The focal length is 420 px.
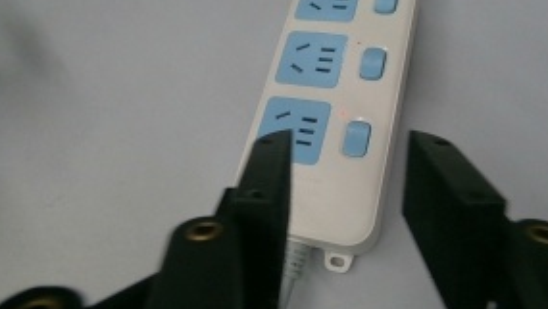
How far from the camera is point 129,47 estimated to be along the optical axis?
0.306 metres

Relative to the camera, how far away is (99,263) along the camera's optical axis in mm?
246

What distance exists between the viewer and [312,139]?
0.667ft

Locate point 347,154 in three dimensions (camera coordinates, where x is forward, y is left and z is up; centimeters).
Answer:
(19.5, -3.5, 0.0)

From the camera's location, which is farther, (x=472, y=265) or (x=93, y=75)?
(x=93, y=75)

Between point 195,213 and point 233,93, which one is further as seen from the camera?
point 233,93

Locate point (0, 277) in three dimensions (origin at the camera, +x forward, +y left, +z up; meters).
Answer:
(0.262, 0.160, -0.072)

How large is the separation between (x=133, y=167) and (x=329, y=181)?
13.2 cm

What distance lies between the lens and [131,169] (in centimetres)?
26.4

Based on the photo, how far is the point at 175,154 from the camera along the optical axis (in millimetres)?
258

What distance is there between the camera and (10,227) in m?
0.275

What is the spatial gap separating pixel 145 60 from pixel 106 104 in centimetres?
4.0

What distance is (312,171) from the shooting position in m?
0.197

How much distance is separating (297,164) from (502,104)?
114 mm

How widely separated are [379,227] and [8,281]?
8.57 inches

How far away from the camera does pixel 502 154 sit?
0.201 m

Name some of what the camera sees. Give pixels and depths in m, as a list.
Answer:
- power strip [339, 54]: 0.217 m

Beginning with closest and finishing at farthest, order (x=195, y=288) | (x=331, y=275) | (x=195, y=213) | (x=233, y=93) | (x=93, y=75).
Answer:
(x=195, y=288)
(x=331, y=275)
(x=195, y=213)
(x=233, y=93)
(x=93, y=75)
